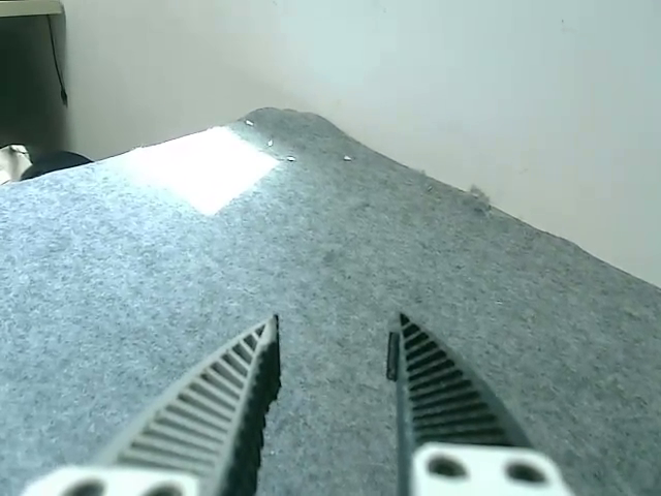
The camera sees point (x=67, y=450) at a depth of 0.235 metres.
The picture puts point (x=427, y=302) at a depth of 0.364 metres.
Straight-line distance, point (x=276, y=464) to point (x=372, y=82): 0.428 metres.
